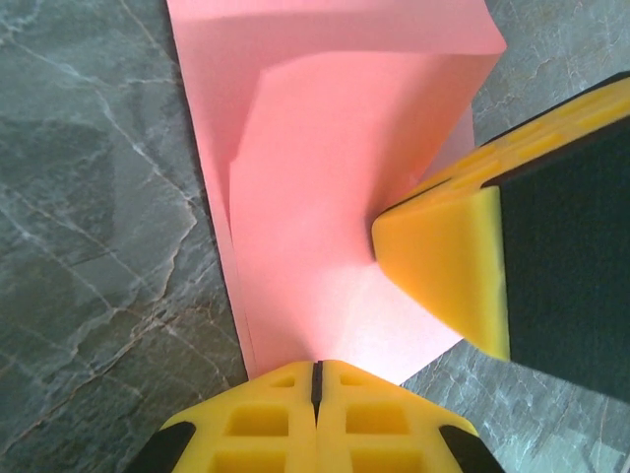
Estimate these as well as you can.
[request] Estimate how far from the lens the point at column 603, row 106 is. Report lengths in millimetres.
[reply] 72 mm.
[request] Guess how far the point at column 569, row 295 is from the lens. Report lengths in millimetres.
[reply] 65 mm.
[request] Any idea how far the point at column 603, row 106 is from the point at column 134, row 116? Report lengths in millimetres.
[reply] 86 mm.
